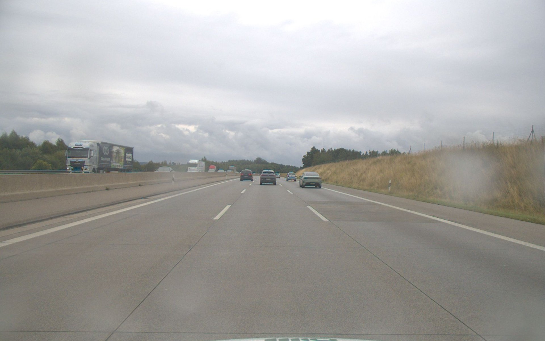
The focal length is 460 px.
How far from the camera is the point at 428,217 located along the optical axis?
15.8 m

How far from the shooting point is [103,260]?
7699mm

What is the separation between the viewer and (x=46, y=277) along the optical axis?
6.45 m

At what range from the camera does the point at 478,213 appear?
17.8m

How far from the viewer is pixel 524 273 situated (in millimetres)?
7104

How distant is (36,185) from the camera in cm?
1741

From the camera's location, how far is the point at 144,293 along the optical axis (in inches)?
222

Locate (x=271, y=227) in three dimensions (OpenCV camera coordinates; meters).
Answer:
(-0.14, 1.54, 12.39)

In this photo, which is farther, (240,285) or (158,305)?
(240,285)

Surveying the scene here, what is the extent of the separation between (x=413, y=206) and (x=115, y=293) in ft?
56.8

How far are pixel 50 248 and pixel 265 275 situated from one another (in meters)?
4.56

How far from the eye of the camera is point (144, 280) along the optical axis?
20.7 feet

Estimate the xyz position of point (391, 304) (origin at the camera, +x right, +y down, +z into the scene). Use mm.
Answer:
(1338, 1523, 5362)

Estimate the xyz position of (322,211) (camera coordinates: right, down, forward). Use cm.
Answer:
(173, 160, 1755)

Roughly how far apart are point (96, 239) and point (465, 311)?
773 centimetres

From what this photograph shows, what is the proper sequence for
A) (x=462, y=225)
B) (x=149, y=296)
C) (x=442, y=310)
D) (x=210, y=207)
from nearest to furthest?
(x=442, y=310)
(x=149, y=296)
(x=462, y=225)
(x=210, y=207)

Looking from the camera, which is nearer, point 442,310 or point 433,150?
point 442,310

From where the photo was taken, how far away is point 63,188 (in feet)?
64.6

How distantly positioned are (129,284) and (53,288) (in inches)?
36.7

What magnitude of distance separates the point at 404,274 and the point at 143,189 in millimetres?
24411

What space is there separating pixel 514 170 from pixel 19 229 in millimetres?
25376

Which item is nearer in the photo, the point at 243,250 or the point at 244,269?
the point at 244,269

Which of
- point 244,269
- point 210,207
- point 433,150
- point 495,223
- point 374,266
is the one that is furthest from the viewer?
point 433,150
